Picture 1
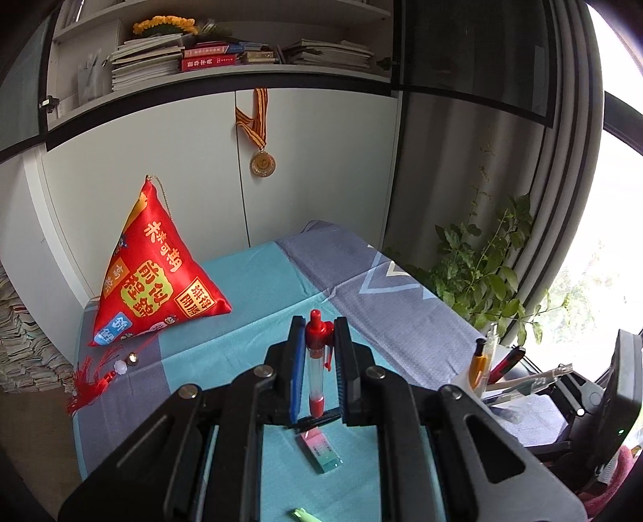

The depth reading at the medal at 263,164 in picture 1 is 22.2 inches.
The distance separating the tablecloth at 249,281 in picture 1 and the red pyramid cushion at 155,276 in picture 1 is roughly 6.6 inches.
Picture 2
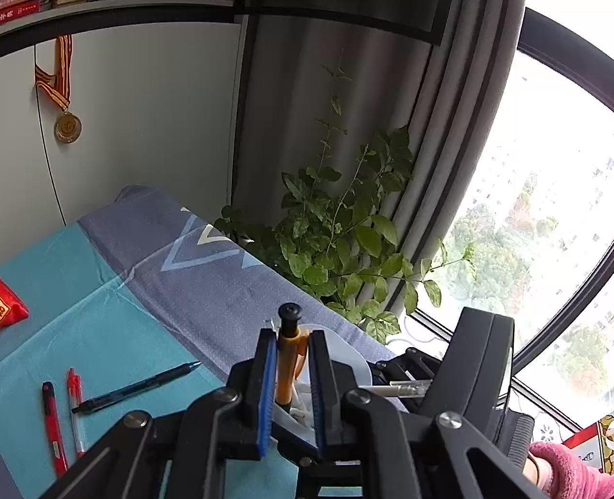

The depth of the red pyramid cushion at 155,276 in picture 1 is 9.4 inches.
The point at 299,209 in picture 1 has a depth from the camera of 28.1 inches.
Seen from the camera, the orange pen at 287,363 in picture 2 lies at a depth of 5.0 inches.
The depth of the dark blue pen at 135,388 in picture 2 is 8.4 inches.
